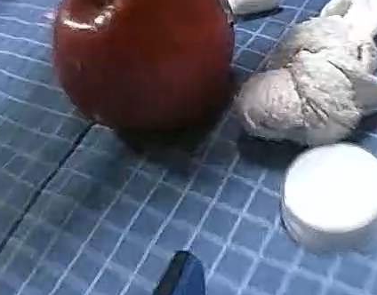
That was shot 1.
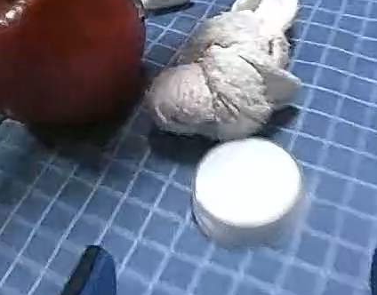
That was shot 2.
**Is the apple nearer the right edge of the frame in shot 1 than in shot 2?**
yes

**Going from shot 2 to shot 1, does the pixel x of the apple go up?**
yes

